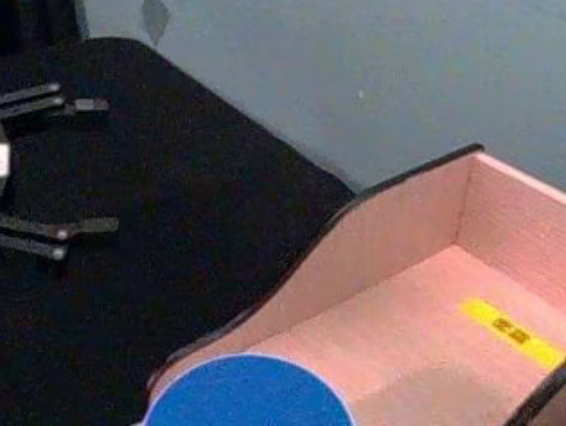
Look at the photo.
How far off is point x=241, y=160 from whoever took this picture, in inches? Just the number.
23.8

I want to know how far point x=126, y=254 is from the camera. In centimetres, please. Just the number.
49.2

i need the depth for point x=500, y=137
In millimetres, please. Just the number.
443

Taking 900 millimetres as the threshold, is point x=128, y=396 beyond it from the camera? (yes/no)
No

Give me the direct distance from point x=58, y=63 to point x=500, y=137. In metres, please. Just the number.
0.515

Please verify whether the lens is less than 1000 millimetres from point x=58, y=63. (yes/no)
Yes

